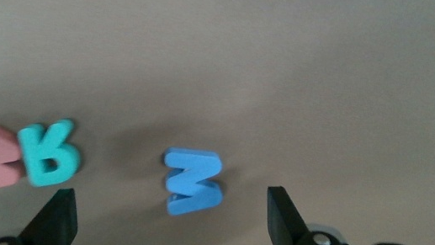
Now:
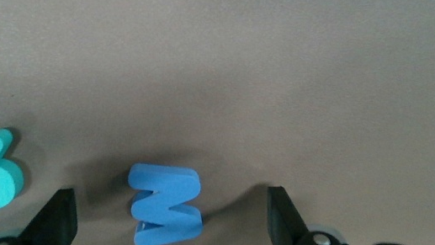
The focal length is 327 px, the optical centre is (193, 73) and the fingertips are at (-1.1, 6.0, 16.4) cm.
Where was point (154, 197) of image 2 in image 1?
[184, 174]
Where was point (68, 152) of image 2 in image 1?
[115, 138]
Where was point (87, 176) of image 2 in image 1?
[130, 157]
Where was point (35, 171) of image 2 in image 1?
[89, 153]
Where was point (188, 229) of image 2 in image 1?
[211, 199]
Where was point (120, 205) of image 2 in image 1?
[158, 179]
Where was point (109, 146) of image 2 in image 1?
[148, 133]
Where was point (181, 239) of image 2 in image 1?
[205, 207]
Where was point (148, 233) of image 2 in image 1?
[179, 203]
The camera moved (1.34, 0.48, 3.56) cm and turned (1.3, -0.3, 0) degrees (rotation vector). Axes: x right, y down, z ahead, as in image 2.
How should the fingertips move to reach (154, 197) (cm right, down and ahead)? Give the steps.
Same point in image 1: (184, 174)
Lens distortion: small
Without the rotation = (184, 174) rotated by (-1.3, 0.3, 0) degrees = (186, 182)
Parallax in x = 186 - 154 = 32 px
Pixels from centre = 186 - 193 = -7 px
Depth = (focal length × move right - pixels from centre × move ahead) / parallax = (327 × 1.34 - (-7) × 3.56) / 32 = (438.18 - (-24.92)) / 32 = 463.1 / 32 = 14.5 cm
Right of the camera = (x - centre x) × depth / focal length = (154 - 193) × 14.5 / 327 = -1.7 cm
Down from the camera = (y - centre y) × depth / focal length = (197 - 73) × 14.5 / 327 = 5.5 cm
From the fingertips = (right, down, depth) - fingertips = (-1.7, 5.5, 14.5) - (-1.1, 6.0, 16.4) = (-0.6, -0.5, -1.9) cm
Is that point where the fingertips would close? yes
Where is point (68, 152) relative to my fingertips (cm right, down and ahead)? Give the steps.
Same point in image 1: (115, 138)
Lens distortion: small
Without the rotation = (115, 138) rotated by (-1.3, 0.3, 0) degrees = (116, 146)
Parallax in x = 116 - 68 = 48 px
Pixels from centre = 116 - 193 = -77 px
Depth = (focal length × move right - pixels from centre × move ahead) / parallax = (327 × 1.34 - (-77) × 3.56) / 48 = (438.18 - (-274.12)) / 48 = 712.3 / 48 = 14.8 cm
Right of the camera = (x - centre x) × depth / focal length = (68 - 193) × 14.8 / 327 = -5.7 cm
Down from the camera = (y - centre y) × depth / focal length = (152 - 73) × 14.8 / 327 = 3.6 cm
From the fingertips = (right, down, depth) - fingertips = (-5.7, 3.6, 14.8) - (-1.1, 6.0, 16.4) = (-4.6, -2.4, -1.6) cm
Is that point where the fingertips would close? no
